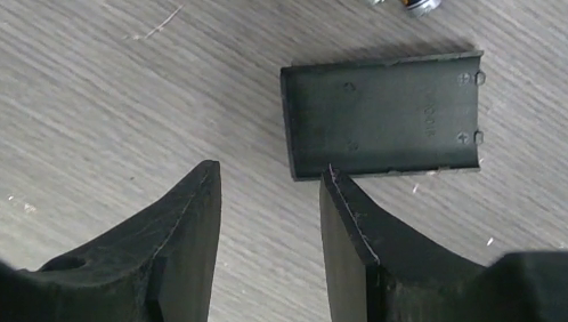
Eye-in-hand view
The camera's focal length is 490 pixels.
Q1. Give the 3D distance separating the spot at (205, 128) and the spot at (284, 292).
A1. 73 mm

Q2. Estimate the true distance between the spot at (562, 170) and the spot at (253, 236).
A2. 110 mm

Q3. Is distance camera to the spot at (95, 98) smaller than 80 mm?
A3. no

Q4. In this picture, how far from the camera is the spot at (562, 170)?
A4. 166 mm

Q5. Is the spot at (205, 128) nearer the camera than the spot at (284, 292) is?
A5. yes

